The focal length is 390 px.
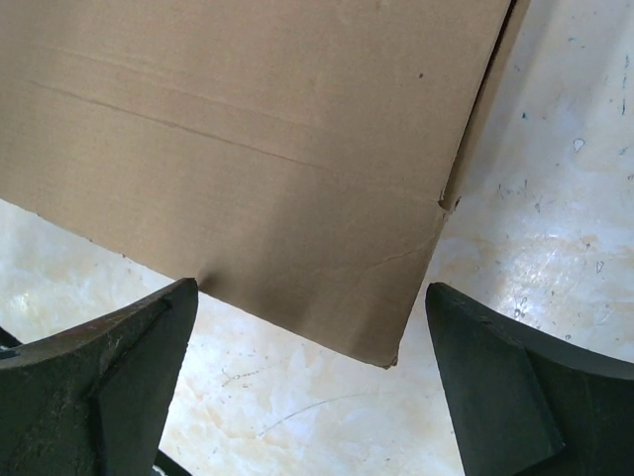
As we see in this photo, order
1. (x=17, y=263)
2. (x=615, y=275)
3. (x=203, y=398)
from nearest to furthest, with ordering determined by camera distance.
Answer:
(x=615, y=275) < (x=203, y=398) < (x=17, y=263)

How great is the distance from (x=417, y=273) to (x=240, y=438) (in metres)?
0.201

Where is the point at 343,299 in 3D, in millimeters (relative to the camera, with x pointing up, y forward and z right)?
(-21, 136, 9)

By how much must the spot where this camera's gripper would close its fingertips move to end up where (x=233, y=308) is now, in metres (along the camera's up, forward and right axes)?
(-0.023, 0.099, -0.050)

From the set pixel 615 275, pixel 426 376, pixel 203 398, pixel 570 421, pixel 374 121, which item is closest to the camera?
pixel 570 421

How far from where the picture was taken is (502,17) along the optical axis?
0.378 feet

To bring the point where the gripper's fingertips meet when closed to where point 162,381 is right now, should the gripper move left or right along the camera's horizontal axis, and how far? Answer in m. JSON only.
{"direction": "left", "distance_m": 0.043}

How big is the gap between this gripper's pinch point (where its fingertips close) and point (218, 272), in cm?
3.6

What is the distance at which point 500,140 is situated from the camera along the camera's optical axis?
182 mm

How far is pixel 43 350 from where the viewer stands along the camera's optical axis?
3.09 inches

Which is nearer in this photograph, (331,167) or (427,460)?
(331,167)

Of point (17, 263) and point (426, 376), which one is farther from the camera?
point (17, 263)

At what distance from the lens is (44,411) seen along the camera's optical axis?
0.215 feet

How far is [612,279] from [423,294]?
3.35 inches

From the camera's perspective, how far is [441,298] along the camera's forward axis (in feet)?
0.437

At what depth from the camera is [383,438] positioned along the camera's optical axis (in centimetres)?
22.6

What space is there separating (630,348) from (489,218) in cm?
8.6

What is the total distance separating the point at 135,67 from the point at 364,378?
19.4 centimetres

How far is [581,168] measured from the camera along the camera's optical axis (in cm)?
17.3

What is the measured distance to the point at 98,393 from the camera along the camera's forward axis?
8.2 centimetres

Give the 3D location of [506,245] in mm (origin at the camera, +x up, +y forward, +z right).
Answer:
(-2, 188, 93)

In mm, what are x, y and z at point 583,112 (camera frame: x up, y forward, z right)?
(57, 170, 118)

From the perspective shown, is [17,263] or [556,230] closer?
[556,230]

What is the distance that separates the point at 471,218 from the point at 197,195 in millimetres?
130

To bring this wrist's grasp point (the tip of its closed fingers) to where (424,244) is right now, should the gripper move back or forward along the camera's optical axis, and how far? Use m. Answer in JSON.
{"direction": "back", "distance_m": 0.023}

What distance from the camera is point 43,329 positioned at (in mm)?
313
